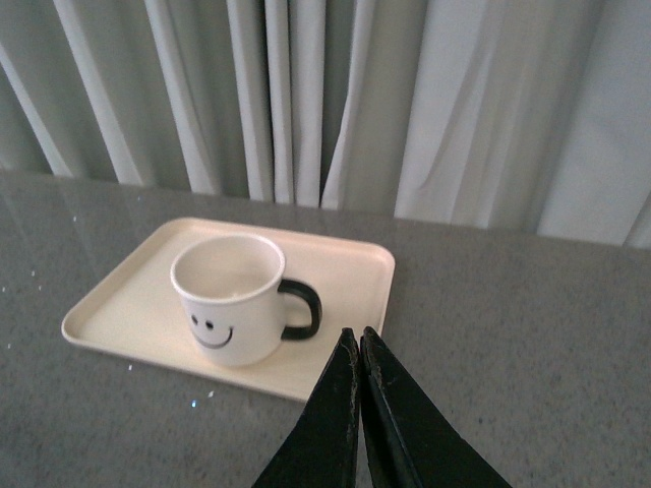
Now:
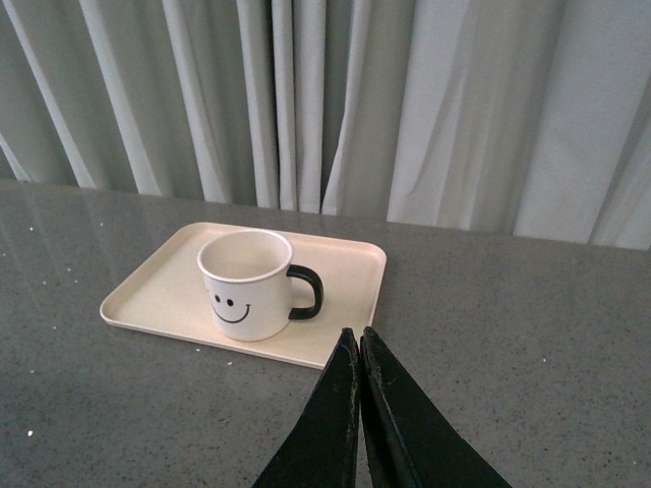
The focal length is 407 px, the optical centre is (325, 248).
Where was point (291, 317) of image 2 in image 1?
[284, 337]
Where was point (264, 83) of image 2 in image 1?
[256, 59]
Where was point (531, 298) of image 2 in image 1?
[562, 312]
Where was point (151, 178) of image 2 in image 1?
[131, 166]
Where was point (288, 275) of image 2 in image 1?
[279, 291]
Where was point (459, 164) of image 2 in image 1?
[479, 154]
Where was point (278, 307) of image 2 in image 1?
[267, 328]
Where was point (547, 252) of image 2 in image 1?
[577, 256]
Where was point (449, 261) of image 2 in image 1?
[465, 266]
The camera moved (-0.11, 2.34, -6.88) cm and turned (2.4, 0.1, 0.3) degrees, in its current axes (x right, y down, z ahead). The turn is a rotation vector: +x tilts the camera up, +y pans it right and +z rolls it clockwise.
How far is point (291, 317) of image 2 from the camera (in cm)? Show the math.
In image 1: (284, 337)
Lens distortion: small
With the camera's turn undone = (284, 337) rotated by (-2.4, -0.1, -0.3) degrees = (283, 355)
Shift in y = 355 − 317 = 38 px
Pixels from centre = 355 − 248 = 107 px
Depth = (focal length × move down − pixels from centre × move ahead) / shift = (407 × 2.34 − 107 × (-6.88)) / 38 = (952.38 − (-736.16)) / 38 = 1688.54 / 38 = 44.4 cm
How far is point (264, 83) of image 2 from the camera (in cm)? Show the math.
In image 1: (256, 59)
Lens distortion: small
With the camera's turn undone = (256, 59) rotated by (-2.4, -0.1, -0.3) degrees = (256, 80)
Shift in x = 256 − 264 = -8 px, too small to triangulate
Estimated depth ≈ 57.2 cm
